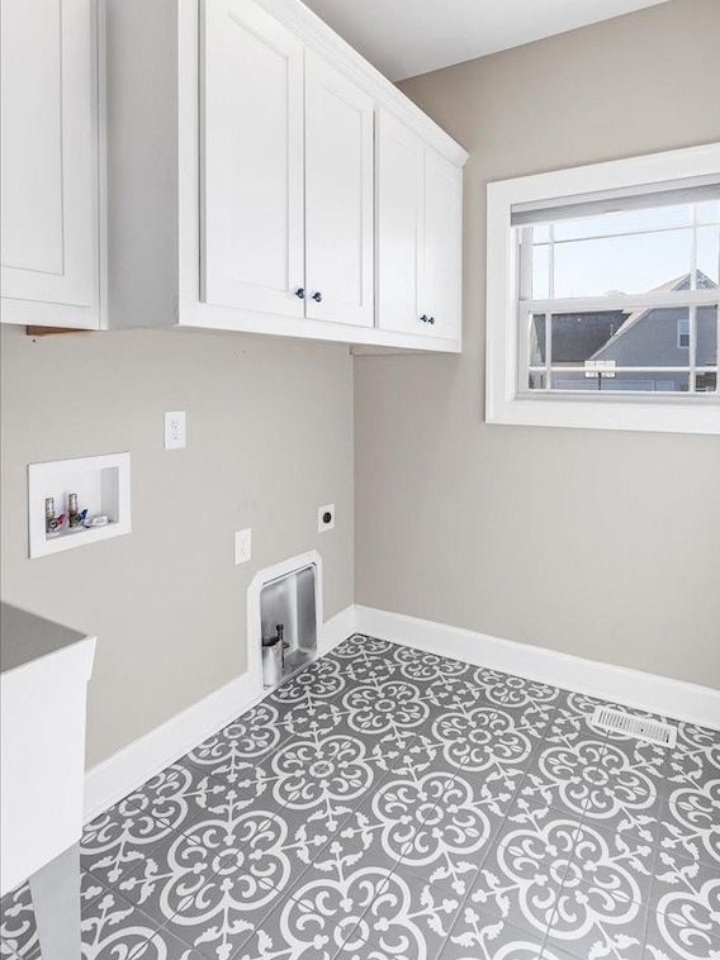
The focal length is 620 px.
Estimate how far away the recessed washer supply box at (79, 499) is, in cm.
166.6
